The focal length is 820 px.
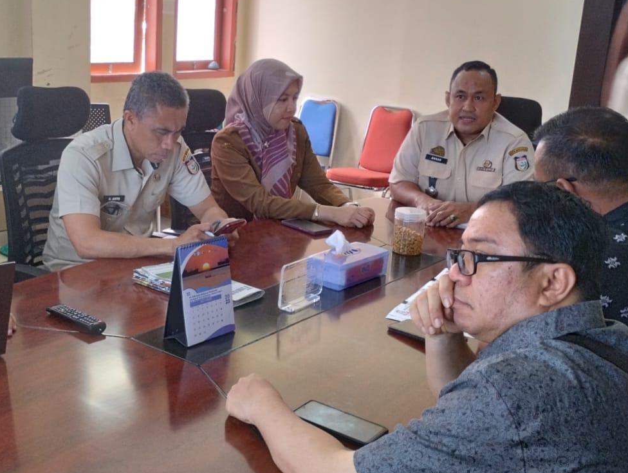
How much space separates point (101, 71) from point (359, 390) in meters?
4.17

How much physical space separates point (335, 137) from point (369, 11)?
0.88 meters

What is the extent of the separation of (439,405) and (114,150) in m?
1.70

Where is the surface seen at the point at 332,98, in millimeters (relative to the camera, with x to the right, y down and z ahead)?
(129, -962, 5715)

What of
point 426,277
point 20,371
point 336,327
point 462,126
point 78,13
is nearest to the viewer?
point 20,371

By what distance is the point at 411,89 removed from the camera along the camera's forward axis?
5.35 m

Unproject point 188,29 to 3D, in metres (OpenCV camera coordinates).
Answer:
(-0.90, -1.48, 5.78)

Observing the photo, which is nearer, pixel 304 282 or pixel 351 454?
pixel 351 454

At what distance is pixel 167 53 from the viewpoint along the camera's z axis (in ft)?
18.1

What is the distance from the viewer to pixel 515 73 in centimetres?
492

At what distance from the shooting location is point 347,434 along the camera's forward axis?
1.38m

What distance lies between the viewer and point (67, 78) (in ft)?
15.6

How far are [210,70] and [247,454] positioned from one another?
4906 millimetres

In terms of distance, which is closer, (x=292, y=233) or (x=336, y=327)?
(x=336, y=327)

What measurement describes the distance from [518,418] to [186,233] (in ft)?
5.02

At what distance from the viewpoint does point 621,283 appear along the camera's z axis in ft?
5.46

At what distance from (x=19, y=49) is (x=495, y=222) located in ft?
13.3

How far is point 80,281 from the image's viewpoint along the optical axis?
206 centimetres

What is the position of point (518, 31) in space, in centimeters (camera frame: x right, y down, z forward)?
(119, -119, 486)

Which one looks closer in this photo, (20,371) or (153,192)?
(20,371)

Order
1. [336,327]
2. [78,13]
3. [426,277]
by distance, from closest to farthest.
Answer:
[336,327]
[426,277]
[78,13]

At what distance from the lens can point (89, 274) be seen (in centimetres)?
212

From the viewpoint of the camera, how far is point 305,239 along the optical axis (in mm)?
2670
